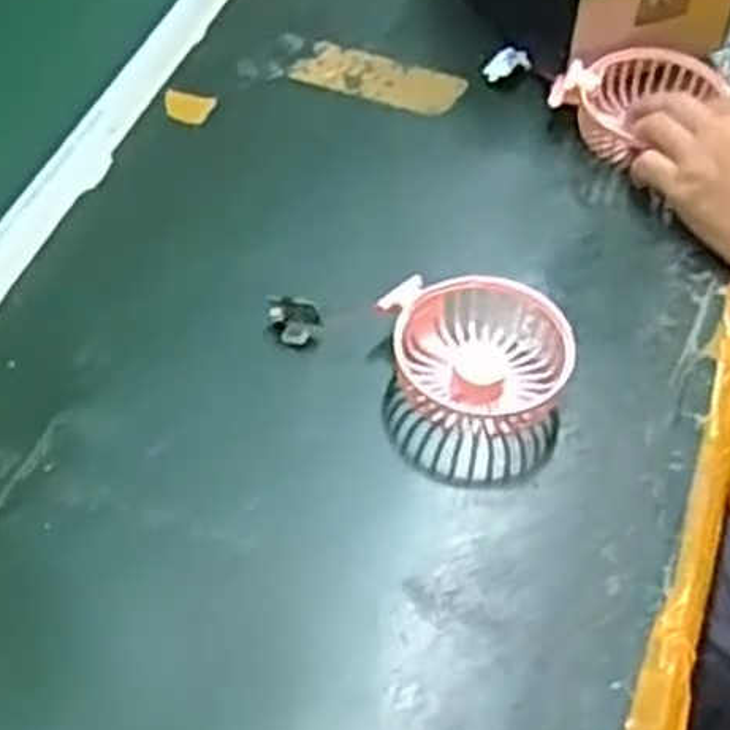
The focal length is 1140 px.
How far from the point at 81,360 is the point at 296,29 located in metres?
0.316

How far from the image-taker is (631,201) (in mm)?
683

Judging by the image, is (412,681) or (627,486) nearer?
(412,681)

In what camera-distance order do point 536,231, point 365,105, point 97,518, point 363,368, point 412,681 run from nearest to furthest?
point 412,681
point 97,518
point 363,368
point 536,231
point 365,105

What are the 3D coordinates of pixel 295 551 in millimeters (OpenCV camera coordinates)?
(-33, 88, 534)

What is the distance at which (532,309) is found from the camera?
0.594m

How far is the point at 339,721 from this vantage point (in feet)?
1.594

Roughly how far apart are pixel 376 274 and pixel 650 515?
0.667 ft

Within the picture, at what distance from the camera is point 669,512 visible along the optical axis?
548 millimetres

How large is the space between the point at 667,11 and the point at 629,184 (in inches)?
4.70

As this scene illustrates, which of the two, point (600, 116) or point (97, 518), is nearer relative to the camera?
point (97, 518)

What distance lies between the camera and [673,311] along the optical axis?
638 mm

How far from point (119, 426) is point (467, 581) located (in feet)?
0.628

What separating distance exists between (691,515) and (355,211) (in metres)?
0.262

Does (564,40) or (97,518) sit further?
(564,40)

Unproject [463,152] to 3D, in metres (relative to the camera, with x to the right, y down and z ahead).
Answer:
(0.060, -0.131, 0.709)

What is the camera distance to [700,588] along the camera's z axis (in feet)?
1.738

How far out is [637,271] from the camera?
65.3cm

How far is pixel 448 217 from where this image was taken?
67.7cm

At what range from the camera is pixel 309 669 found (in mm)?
502

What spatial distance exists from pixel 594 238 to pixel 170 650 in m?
0.338

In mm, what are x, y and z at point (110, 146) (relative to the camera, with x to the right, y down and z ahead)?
(-161, -138, 714)

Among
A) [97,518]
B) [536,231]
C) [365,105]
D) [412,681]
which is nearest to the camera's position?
[412,681]
